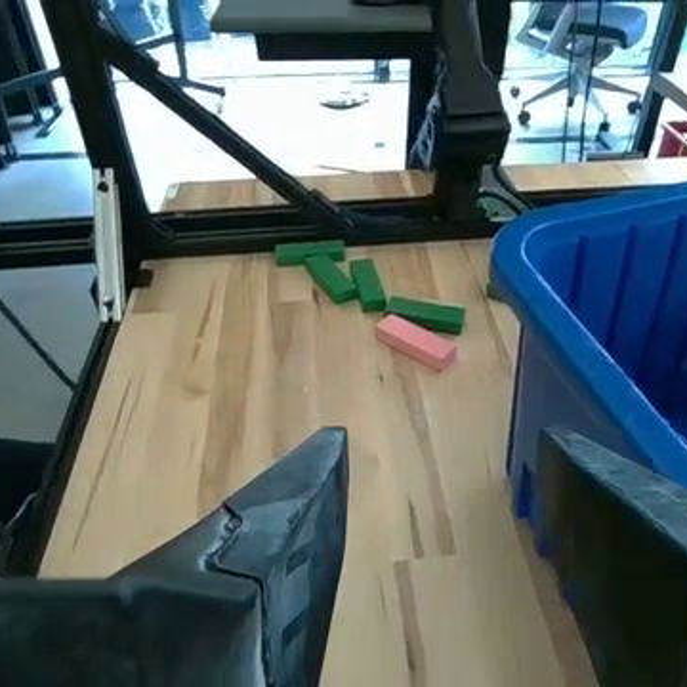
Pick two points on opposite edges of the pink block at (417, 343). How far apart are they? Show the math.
Actual span ≈ 7.9 cm
Edges: (377, 323), (451, 360)
Span in the image = sqrt((451 - 377)^2 + (360 - 323)^2) = 83 px
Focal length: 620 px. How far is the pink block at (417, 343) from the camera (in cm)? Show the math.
Depth = focal length * actual span / span in the image = 620 * 7.9 / 83 = 59.0 cm
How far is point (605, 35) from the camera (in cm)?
271.7
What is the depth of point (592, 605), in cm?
8.5
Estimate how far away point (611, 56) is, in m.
2.85
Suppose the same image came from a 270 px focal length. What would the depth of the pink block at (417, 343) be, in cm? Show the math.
Depth = focal length * actual span / span in the image = 270 * 7.9 / 83 = 25.7 cm
